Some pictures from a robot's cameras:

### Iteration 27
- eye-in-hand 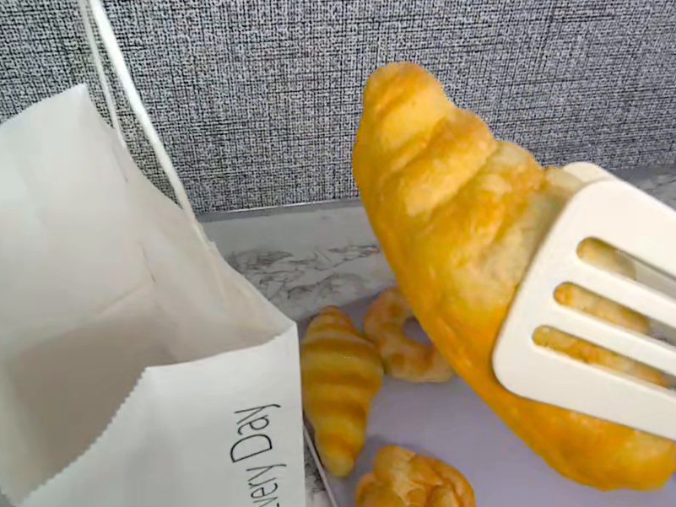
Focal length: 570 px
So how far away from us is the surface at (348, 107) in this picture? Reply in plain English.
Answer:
About 64.7 cm.
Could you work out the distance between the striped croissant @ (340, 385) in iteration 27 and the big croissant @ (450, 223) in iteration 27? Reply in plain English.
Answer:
About 33.2 cm.
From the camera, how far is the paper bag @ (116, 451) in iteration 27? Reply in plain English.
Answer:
Estimated at 20.4 cm.

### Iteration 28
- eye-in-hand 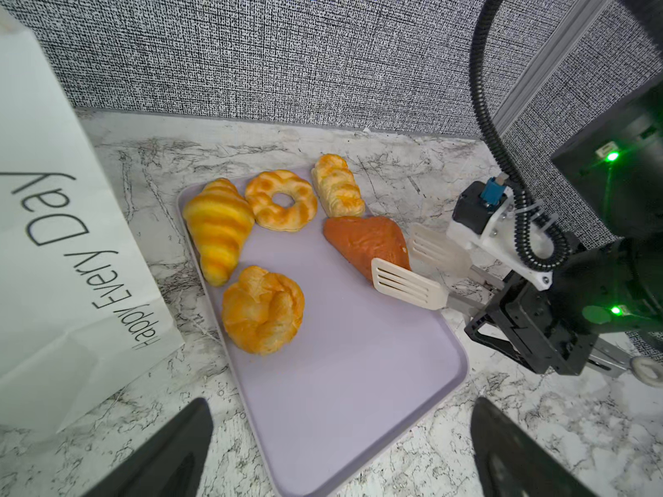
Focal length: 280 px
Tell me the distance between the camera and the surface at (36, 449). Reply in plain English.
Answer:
It's about 22.9 cm away.
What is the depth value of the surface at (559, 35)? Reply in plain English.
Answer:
58.0 cm, roughly.
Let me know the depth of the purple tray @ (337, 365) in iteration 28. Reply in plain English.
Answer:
About 31.9 cm.

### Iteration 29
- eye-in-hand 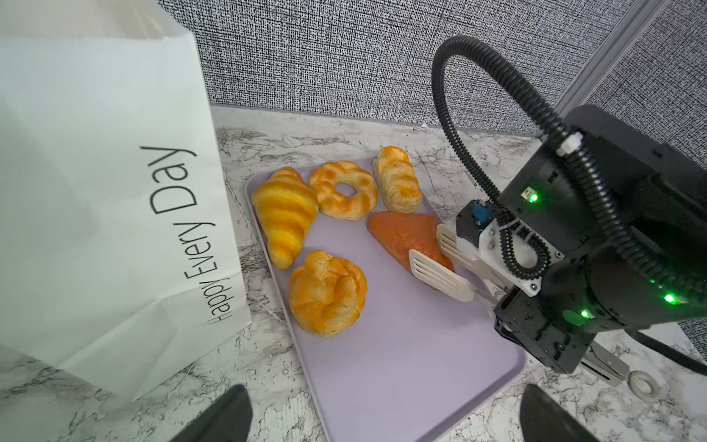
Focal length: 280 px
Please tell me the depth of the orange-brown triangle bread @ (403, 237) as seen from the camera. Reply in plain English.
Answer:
Close to 38.7 cm.

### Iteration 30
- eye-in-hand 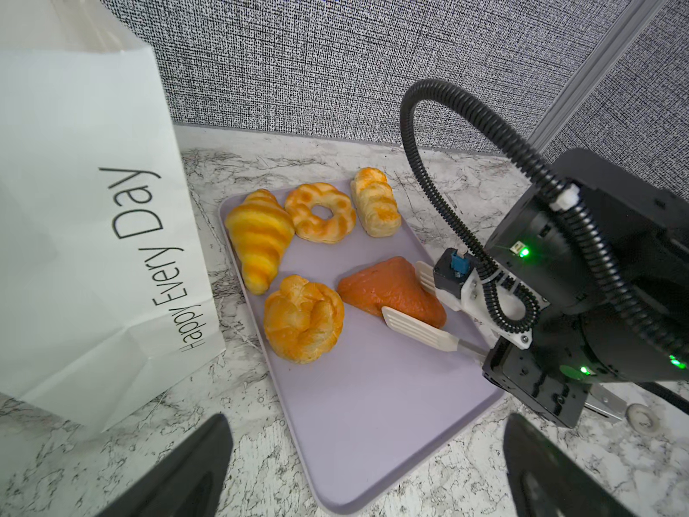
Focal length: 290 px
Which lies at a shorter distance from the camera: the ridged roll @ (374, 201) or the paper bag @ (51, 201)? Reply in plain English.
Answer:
The paper bag, it seems.
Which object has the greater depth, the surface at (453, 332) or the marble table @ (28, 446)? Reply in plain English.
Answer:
The surface at (453, 332) is farther.
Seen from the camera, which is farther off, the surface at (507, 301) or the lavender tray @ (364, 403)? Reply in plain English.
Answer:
It would be the lavender tray @ (364, 403).

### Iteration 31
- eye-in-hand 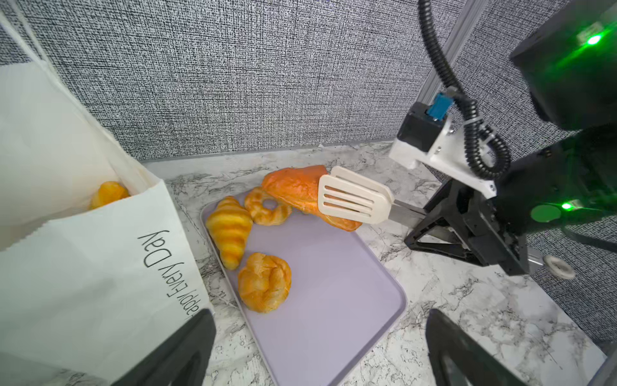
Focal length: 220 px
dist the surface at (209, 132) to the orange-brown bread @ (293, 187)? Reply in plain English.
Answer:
The distance is about 40.8 cm.
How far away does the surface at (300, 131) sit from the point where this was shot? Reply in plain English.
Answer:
Looks like 67.2 cm.

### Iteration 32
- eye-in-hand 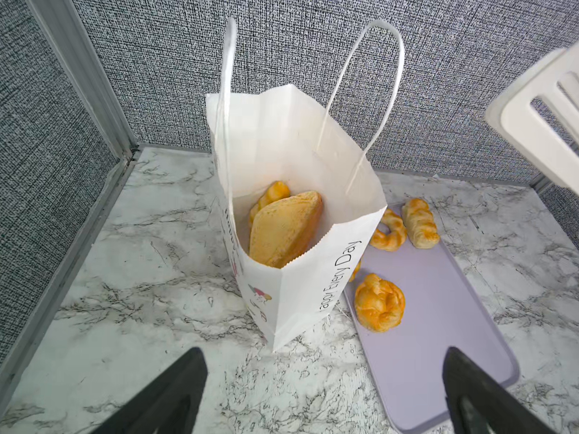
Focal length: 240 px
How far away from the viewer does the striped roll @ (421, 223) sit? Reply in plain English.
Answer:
Estimated at 48.9 cm.
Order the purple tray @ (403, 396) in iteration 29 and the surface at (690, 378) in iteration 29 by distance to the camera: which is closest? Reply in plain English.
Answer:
The purple tray @ (403, 396) in iteration 29, it seems.
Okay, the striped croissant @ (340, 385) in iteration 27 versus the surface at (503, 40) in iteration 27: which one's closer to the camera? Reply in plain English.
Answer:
The striped croissant @ (340, 385) in iteration 27.
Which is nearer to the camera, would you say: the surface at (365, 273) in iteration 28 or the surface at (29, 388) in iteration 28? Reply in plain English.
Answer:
That's the surface at (29, 388) in iteration 28.
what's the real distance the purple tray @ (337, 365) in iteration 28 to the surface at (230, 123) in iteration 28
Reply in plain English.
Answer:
It's about 42.6 cm.
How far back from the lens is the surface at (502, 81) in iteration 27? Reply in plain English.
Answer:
It's roughly 66.0 cm from the lens.
